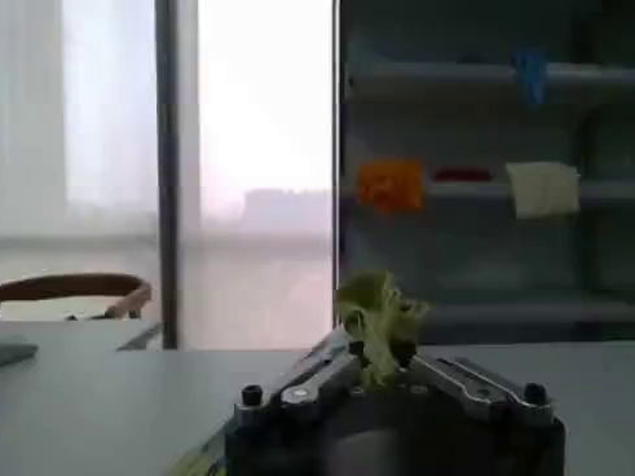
Relative to the table @ column 95, row 402, the point at column 327, row 195 is further back by 1.25 m.
The point at column 453, row 216 is at a depth of 1.53 m.
The z-distance from the camera to the point at column 311, row 195 is 1.74 m.
The depth gap between the point at column 616, row 349 and the farther point at column 142, row 124 is 1.21 m.
From the lens, the point at column 322, row 276 is about 1.75 m away.
From the viewpoint of this photo, the point at column 80, row 52 is 1.81 m away.
